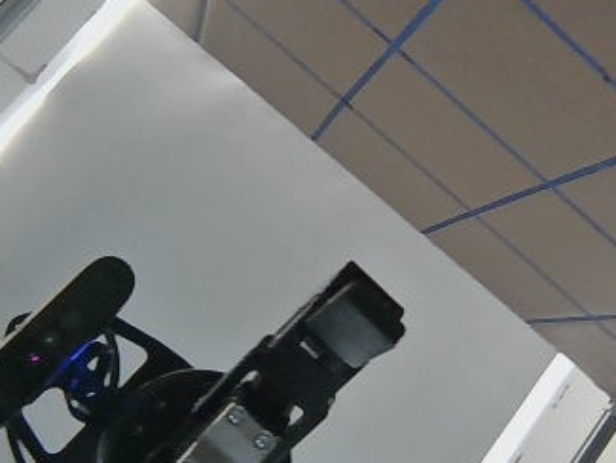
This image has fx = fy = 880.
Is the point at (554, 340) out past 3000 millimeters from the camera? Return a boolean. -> False
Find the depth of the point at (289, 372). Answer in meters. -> The point at (289, 372) sits about 0.301 meters away.
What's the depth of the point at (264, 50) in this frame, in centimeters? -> The depth is 124.6 centimeters.
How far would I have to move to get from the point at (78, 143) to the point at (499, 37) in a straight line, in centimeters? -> My estimate is 200.8 centimeters.
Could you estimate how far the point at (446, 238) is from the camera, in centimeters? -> 141.4 centimeters, roughly.
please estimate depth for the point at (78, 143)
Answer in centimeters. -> Depth: 265.2 centimeters.
